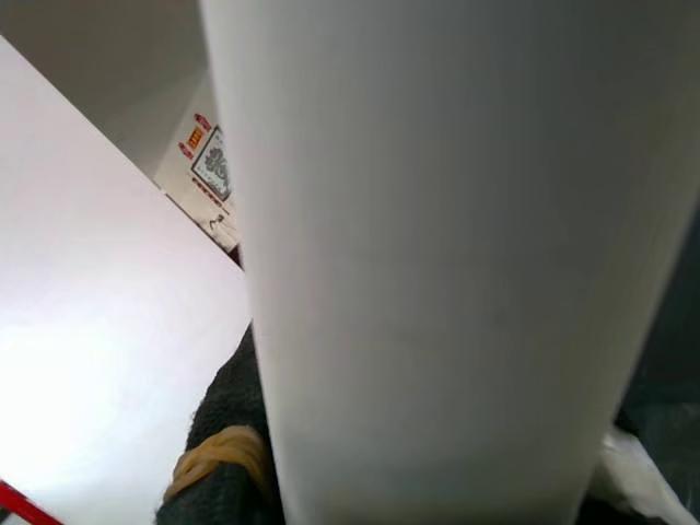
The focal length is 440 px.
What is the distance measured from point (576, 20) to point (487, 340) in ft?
0.109

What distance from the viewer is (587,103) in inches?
1.64

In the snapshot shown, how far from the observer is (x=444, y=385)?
0.179ft

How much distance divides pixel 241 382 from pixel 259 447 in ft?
0.034

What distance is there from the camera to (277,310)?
0.197 ft

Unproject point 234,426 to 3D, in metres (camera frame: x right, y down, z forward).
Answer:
(-0.018, 0.025, 0.065)

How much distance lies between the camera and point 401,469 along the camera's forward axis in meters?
0.061

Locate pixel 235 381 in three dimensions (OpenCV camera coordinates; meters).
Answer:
(-0.018, 0.019, 0.070)

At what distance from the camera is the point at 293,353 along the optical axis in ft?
0.200

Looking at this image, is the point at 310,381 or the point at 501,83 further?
the point at 310,381

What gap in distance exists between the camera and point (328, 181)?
4.9 centimetres

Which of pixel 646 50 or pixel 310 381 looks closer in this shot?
pixel 646 50

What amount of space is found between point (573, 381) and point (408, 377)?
0.022 m

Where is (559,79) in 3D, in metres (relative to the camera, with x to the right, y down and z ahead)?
(0.019, -0.016, 0.040)

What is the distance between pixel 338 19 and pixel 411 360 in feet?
0.125

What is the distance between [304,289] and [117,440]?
92.4 centimetres

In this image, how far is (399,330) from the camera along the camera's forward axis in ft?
0.173

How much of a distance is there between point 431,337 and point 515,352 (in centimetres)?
1.0

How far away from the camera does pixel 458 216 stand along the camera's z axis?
0.046 meters

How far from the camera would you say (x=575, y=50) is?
4.0cm
